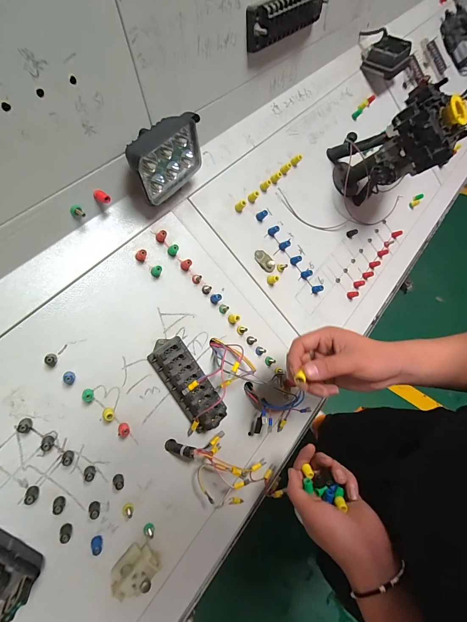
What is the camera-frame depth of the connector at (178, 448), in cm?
39.3
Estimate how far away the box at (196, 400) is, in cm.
40.1
